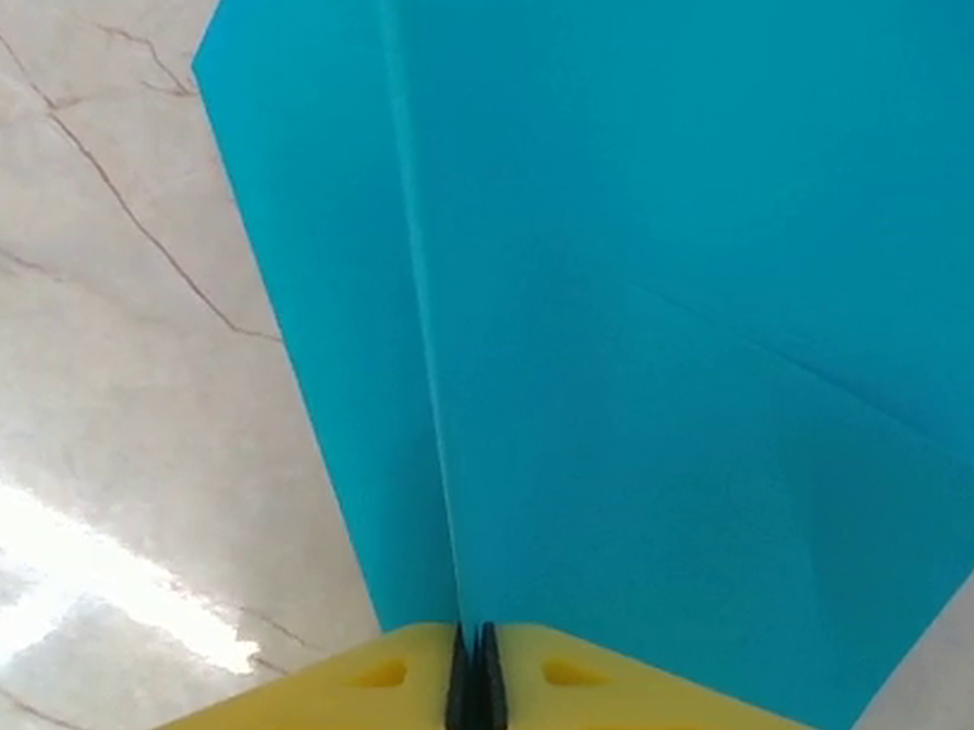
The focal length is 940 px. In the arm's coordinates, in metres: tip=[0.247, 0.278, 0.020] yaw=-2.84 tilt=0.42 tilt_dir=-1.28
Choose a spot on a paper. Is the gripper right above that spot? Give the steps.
Paper: at (714, 171)
Going straight down, the gripper lands at: (476, 638)
Gap right in the picture ~ 0.025 m
Gap up in the picture ~ 0.050 m
Picture right, in the arm's axes = (cos(yaw), sin(yaw)) = (cos(-2.84), sin(-2.84)) = (-0.955, -0.297)
Picture up, in the arm's axes = (-sin(yaw), cos(yaw)) = (0.297, -0.955)
Move = gap right * picture right + gap up * picture up = 0.025 * (-0.955, -0.297) + 0.050 * (0.297, -0.955) = (-0.009, -0.055) m
Goal = tip + move = (0.247, 0.278) + (-0.009, -0.055) = (0.238, 0.223) m
Length of the move = sqrt((-0.009)**2 + (-0.055)**2) = 0.056 m
Lined up (within 0.02 m)? 0.056 >= 0.02, so no
